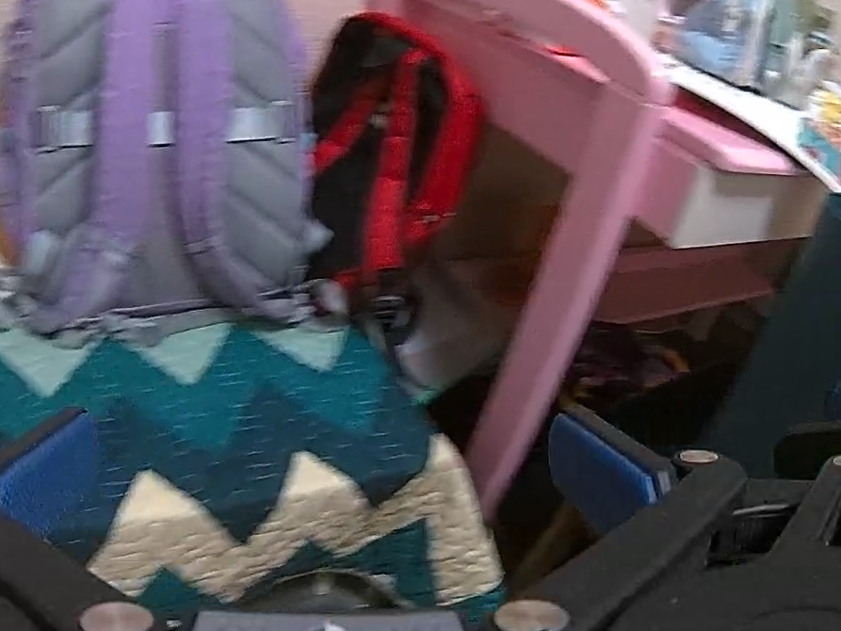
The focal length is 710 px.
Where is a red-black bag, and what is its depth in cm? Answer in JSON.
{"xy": [397, 116], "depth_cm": 81.5}
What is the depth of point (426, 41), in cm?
79.8
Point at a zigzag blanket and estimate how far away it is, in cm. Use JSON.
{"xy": [262, 456], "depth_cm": 64.5}
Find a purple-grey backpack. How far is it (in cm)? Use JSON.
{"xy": [152, 133], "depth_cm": 74.3}
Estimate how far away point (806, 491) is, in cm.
8.2
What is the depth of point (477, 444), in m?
0.788
